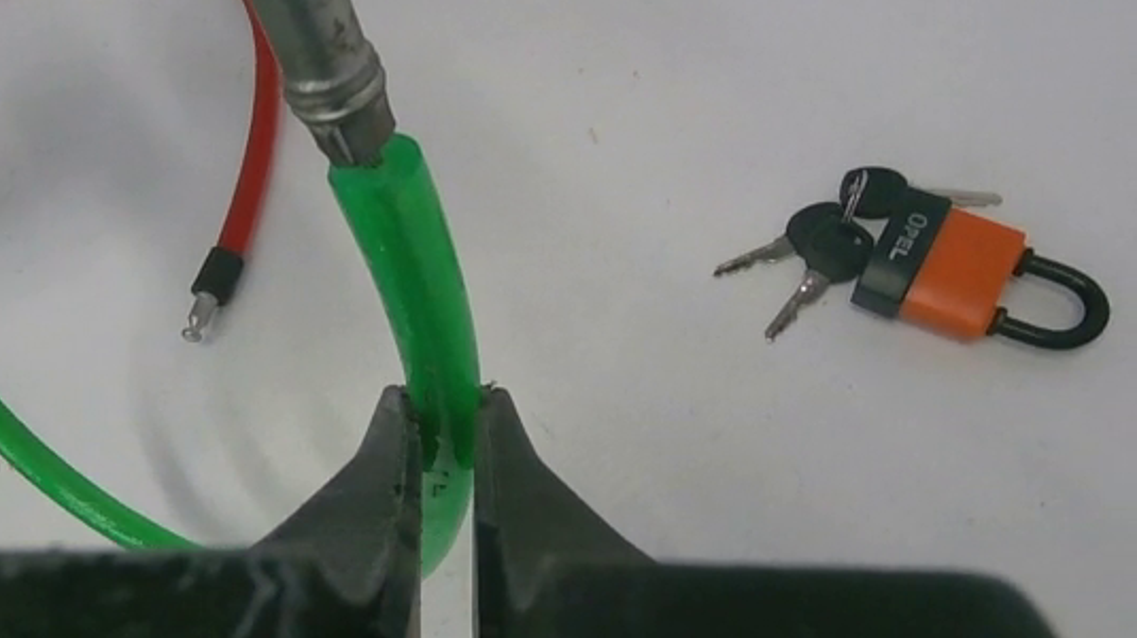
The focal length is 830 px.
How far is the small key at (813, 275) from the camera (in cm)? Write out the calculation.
Real span ≈ 4.2 cm
Endpoints: (780, 309), (861, 228)
Span in pixels = sqrt((861 - 780)^2 + (309 - 228)^2) = 115 px
Distance from the camera = focal length * real span / span in pixels = 830 * 4.2 / 115 = 30.3 cm
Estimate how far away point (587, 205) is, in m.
0.363
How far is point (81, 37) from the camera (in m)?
0.566
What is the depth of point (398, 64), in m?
0.445
